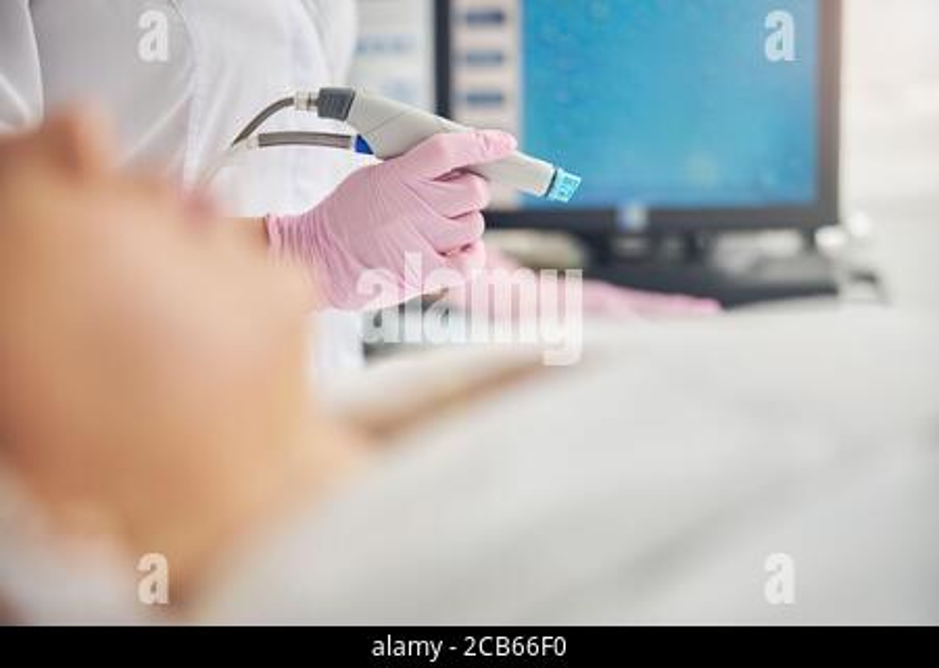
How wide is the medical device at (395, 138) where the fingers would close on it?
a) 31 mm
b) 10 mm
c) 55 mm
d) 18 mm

a)

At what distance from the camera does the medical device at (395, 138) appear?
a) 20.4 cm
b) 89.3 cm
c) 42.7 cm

b)

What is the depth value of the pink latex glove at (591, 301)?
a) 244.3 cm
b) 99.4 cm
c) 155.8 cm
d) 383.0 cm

b)

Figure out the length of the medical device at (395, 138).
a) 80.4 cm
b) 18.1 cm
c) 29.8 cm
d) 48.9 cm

b)

